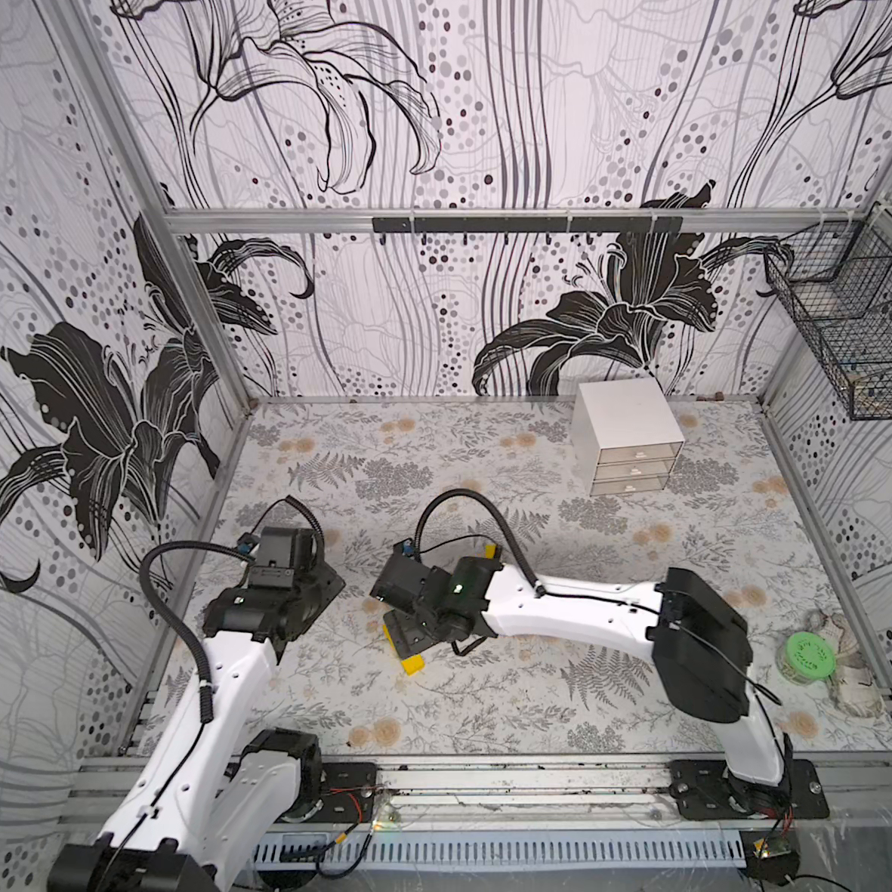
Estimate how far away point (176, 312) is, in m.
1.014
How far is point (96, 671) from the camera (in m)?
0.813
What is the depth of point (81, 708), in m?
0.786
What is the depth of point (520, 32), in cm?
75.2
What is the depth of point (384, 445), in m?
1.158
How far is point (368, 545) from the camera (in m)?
1.007
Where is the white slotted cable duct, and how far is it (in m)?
(366, 853), 0.712 m
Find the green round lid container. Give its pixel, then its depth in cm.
(804, 657), 82.1 cm
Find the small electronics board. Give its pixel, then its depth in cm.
(773, 857), 72.3 cm
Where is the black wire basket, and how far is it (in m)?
(891, 321), 0.904 m
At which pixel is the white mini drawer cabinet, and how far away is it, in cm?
(628, 438), 97.8 cm
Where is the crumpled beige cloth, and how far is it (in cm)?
(855, 686), 80.8 cm
